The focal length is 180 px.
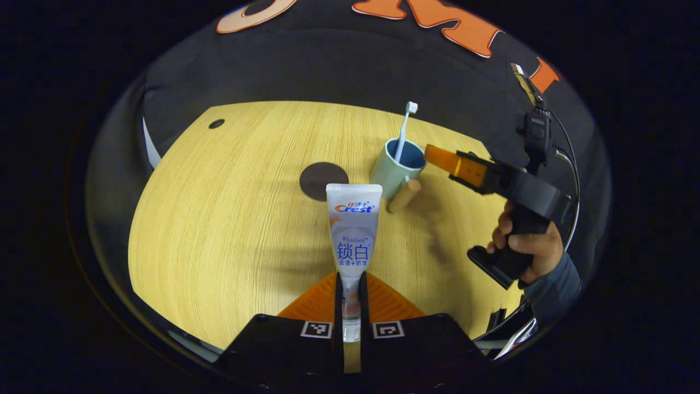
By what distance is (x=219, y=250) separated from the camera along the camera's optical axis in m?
0.253

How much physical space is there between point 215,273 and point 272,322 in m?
0.279

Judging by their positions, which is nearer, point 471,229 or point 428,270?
point 428,270

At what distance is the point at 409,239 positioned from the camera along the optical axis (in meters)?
0.326

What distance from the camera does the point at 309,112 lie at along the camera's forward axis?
510 millimetres

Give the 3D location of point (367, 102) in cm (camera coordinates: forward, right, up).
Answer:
(53.9, 6.5, 40.1)

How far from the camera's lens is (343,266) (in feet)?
0.428

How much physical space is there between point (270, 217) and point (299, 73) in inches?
20.35

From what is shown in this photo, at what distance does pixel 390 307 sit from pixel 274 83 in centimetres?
70.7

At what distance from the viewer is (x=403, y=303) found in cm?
9.0

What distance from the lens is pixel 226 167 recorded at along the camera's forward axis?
36.0 centimetres

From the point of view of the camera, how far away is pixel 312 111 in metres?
0.515

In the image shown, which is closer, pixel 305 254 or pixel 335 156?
pixel 305 254

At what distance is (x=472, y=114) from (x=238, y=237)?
87.2 cm

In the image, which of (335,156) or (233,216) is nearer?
(233,216)

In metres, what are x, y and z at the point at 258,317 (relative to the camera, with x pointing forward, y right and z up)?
(0.064, -0.048, -0.070)

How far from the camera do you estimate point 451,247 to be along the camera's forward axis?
330 mm

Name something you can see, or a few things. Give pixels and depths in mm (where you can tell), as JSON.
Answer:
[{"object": "wooden desktop", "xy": [218, 247], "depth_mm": 256}, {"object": "dark round coaster", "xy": [323, 181]}, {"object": "white toothpaste tube", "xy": [353, 227], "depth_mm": 132}, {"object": "pale blue cup", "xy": [395, 172]}, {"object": "white toothbrush", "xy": [402, 139]}]
